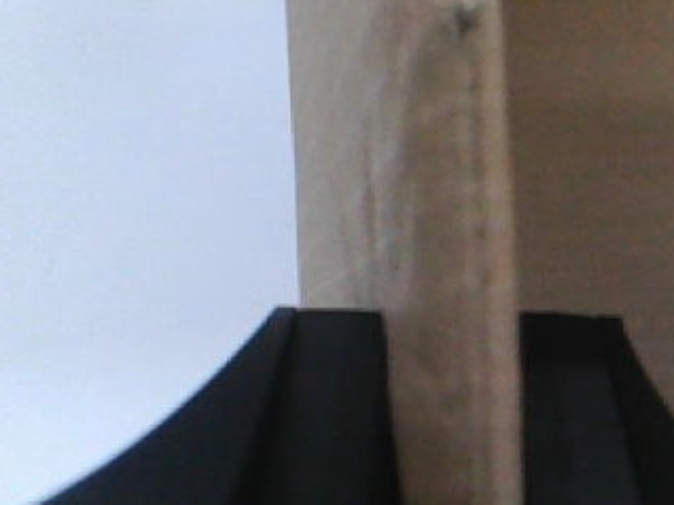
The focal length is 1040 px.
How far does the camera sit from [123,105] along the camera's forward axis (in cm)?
59.6

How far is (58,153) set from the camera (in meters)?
0.583

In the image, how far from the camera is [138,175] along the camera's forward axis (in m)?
0.582

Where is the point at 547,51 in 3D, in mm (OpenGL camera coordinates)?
(73, 69, -353)

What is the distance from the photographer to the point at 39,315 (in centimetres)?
54.3

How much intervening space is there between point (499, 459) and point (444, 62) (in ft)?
0.105

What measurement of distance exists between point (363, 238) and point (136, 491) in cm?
5.3

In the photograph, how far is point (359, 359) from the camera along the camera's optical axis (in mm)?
103

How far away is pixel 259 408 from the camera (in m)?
0.091

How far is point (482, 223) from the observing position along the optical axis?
0.272 ft

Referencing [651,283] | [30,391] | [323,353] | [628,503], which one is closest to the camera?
[628,503]

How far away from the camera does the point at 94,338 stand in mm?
539

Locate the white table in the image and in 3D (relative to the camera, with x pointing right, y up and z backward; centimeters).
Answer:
(26, 160), at (-16.5, 5.0, -57.7)

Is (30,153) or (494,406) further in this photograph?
(30,153)

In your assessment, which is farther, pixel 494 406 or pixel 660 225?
pixel 660 225

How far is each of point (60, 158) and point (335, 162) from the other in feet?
1.482

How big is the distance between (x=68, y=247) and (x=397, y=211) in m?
0.484

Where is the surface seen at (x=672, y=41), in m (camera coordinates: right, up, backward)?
(0.118, 0.074, -0.357)
